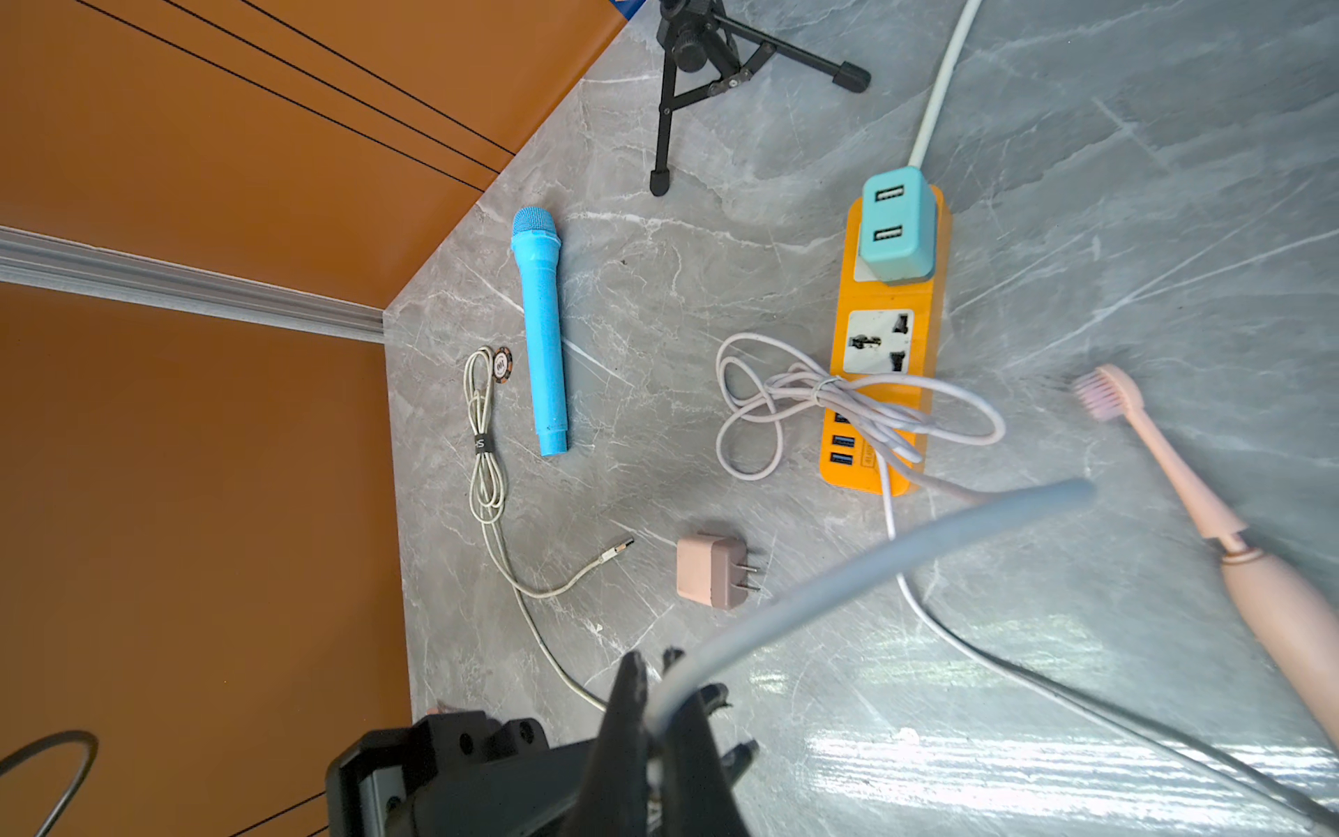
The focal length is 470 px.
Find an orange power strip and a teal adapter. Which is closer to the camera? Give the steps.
Orange power strip: at (918, 300), depth: about 25.1 cm
Teal adapter: at (899, 199), depth: about 21.7 cm
Compare the depths: 21.7 < 25.1
Closer: teal adapter
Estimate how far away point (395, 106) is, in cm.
50.3
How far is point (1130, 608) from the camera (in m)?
0.215
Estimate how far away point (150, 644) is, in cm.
52.0
